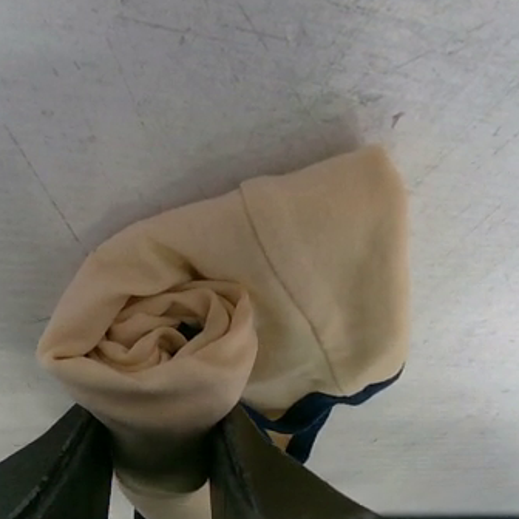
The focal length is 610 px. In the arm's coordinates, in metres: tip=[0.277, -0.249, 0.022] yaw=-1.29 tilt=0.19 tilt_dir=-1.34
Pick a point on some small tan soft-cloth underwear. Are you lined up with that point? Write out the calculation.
Small tan soft-cloth underwear: at (284, 272)
Going straight down, the gripper lands at: (163, 396)
Error right in the picture ≈ 0.026 m
Error up in the picture ≈ 0.039 m
Picture right, in the arm's axes = (cos(yaw), sin(yaw)) = (cos(-1.29), sin(-1.29)) = (0.277, -0.961)
Picture up, in the arm's axes = (-sin(yaw), cos(yaw)) = (0.961, 0.277)
Move = error right * picture right + error up * picture up = 0.026 * (0.277, -0.961) + 0.039 * (0.961, 0.277) = (0.045, -0.014) m
Target = tip + move = (0.277, -0.249) + (0.045, -0.014) = (0.322, -0.263) m
Distance to move = sqrt(0.045^2 + (-0.014)^2) = 0.047 m
Lined up (within 0.02 m)? 0.047 >= 0.02, so no
